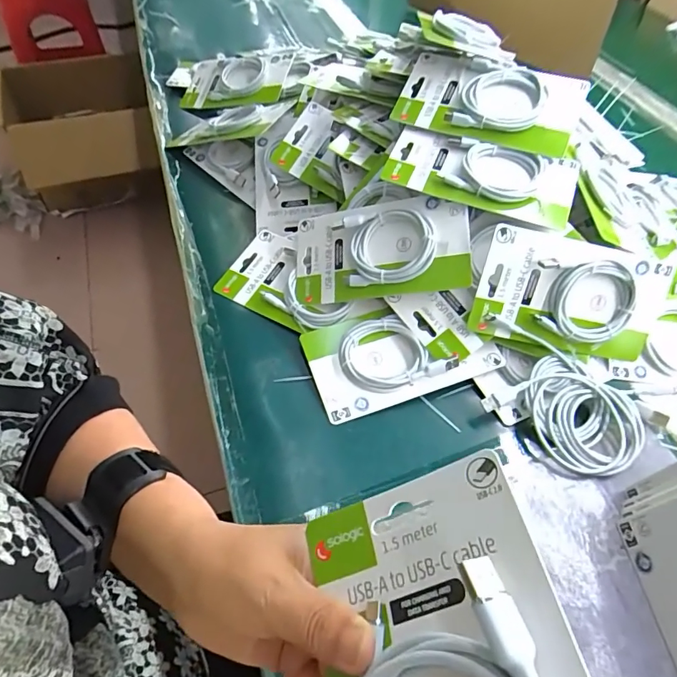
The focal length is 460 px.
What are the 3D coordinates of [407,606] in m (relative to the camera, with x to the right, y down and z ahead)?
(0.028, 0.109, 0.189)

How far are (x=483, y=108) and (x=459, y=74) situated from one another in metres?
0.046

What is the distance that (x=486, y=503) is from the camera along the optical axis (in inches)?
7.55

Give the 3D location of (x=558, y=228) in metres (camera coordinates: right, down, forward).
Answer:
(0.202, -0.101, 0.425)

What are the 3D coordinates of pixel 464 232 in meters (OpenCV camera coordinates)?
(0.120, -0.101, 0.440)

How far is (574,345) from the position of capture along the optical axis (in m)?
0.441

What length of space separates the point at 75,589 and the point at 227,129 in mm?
552

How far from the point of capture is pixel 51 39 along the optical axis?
2017 millimetres

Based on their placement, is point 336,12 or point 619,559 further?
point 336,12

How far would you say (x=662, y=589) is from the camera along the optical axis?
1.094ft

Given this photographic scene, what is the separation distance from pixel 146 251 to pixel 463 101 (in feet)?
4.830

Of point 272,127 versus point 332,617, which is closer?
point 332,617

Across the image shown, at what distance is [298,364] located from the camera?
0.450m

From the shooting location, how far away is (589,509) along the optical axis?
1.256ft

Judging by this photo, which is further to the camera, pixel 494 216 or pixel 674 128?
pixel 674 128

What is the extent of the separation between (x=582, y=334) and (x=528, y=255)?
0.094m

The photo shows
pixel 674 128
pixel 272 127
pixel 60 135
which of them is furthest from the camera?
pixel 60 135

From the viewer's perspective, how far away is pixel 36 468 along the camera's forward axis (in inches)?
11.52

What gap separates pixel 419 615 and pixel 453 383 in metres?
0.276

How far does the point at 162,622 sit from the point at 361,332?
12.02 inches

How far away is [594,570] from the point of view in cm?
35.2

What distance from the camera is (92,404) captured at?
12.82 inches

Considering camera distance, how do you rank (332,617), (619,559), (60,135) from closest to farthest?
(332,617)
(619,559)
(60,135)
